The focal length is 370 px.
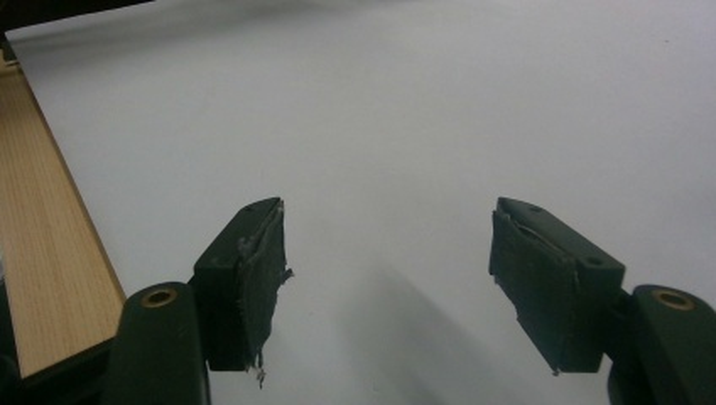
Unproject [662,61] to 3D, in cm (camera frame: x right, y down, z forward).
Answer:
(21.0, -9.7, 25.1)

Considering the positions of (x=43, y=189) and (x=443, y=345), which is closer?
(x=443, y=345)

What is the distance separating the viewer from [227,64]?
0.258 metres

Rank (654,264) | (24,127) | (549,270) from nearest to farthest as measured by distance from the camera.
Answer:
(549,270), (654,264), (24,127)

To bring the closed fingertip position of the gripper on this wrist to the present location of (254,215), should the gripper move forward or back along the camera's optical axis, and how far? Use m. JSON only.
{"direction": "back", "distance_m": 0.024}

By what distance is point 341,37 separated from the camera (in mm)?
284

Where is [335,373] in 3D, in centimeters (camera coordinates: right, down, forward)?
(-0.7, 5.4, 11.6)

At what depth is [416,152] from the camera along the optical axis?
7.45 inches

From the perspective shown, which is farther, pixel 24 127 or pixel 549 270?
pixel 24 127

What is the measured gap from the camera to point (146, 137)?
202 mm

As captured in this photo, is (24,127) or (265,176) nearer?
(265,176)

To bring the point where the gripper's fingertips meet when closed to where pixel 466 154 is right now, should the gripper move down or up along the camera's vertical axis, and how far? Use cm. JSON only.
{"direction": "up", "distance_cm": 3.1}

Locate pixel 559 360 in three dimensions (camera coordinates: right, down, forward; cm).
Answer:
(4.0, 3.1, 7.2)

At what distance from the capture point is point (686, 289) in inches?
5.27

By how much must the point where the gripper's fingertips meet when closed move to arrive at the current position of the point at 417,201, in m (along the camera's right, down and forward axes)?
(0.018, -0.007, 0.054)

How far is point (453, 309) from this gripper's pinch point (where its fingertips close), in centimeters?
4.4

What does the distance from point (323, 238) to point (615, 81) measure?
0.716 ft

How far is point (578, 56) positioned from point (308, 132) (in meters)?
0.203

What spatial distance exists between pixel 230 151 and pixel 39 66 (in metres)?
0.187

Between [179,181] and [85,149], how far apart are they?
0.213 feet

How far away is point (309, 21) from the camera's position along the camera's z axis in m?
0.307

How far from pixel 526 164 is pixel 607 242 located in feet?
0.169

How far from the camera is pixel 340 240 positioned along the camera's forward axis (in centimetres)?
15.2

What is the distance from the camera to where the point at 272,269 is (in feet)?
0.286

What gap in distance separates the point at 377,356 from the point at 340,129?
125 millimetres

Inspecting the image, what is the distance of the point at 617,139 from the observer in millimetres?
194

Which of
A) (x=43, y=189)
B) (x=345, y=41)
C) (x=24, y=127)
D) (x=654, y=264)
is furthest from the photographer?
(x=345, y=41)
